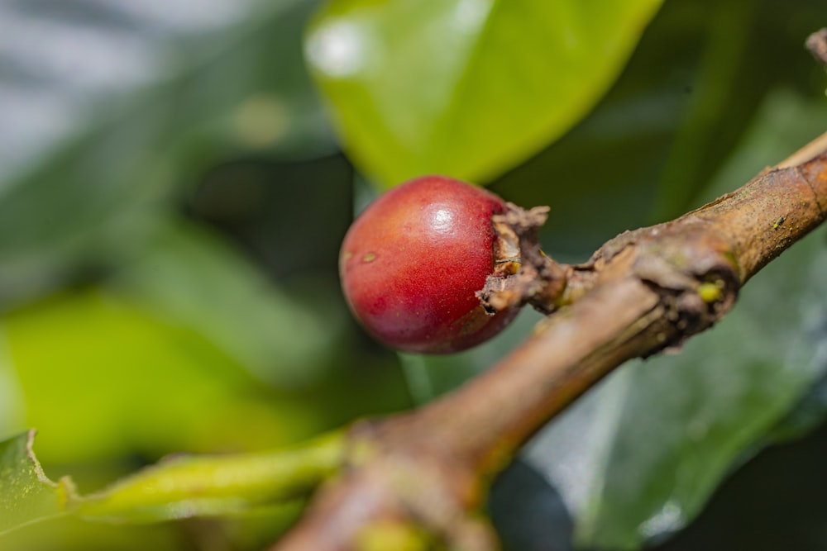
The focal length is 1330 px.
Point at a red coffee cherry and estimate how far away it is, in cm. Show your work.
Position in the image: (423, 265)
Edges: (415, 351), (433, 176)
Apparent size = √((433 − 415)² + (351 − 176)²) = 176 px
Real size ≈ 1.4 cm
Distance from the camera = focal length × real size ÷ apparent size = 1330 × 1.4 ÷ 176 = 10.6 cm
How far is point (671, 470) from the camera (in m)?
0.124
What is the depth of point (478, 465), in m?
0.084
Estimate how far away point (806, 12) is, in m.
0.127
